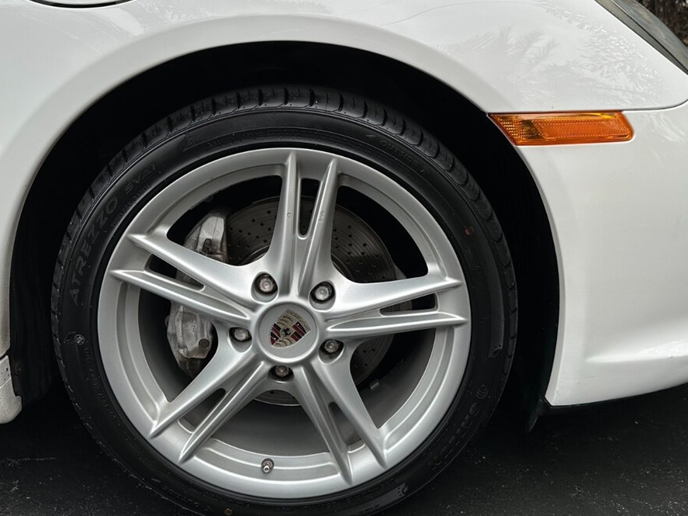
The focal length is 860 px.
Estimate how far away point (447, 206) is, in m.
1.124
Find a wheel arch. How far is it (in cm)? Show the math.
Location: (260, 71)
Endpoints: (33, 183), (530, 175)
Apparent size = √((530 − 33)² + (183 − 175)²) = 497 px
Real size ≈ 71.5 cm
Distance from the camera = focal length × real size / apparent size = 860 × 71.5 / 497 = 123.7 cm
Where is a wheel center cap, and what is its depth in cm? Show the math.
Location: (287, 332)
Endpoints: (257, 335), (318, 329)
Apparent size = √((318 − 257)² + (335 − 329)²) = 61 px
Real size ≈ 8.2 cm
Distance from the camera = focal length × real size / apparent size = 860 × 8.2 / 61 = 115.6 cm
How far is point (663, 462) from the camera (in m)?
1.360
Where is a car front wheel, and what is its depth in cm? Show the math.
Location: (283, 306)
Endpoints: (53, 306), (513, 306)
Apparent size = 513 − 53 = 460 px
Real size ≈ 62.4 cm
Distance from the camera = focal length × real size / apparent size = 860 × 62.4 / 460 = 116.7 cm
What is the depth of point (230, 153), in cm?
111.8
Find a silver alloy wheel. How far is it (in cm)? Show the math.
Location: (250, 368)
Endpoints: (98, 315), (467, 357)
Apparent size = √((467 − 98)² + (357 − 315)²) = 371 px
Real size ≈ 50.5 cm
Distance from the camera = focal length × real size / apparent size = 860 × 50.5 / 371 = 117.1 cm
